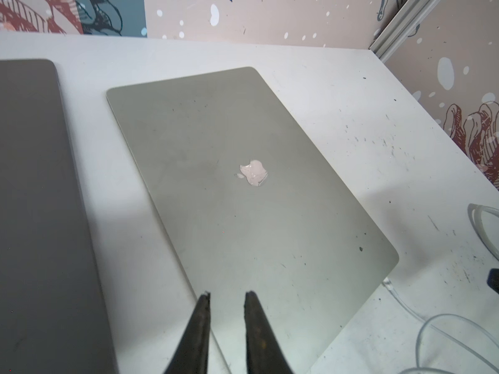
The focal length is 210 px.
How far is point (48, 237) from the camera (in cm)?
15.1
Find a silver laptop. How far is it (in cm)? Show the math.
Location: (269, 226)
Opposite edges: (204, 74), (328, 344)
Apparent span = sqrt((328 - 204)^2 + (344 - 74)^2) = 297 px
Real span: about 30.1 cm
Depth = focal length * real span / apparent span = 210 * 30.1 / 297 = 21.3 cm
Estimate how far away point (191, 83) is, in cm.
26.6
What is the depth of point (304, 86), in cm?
35.4
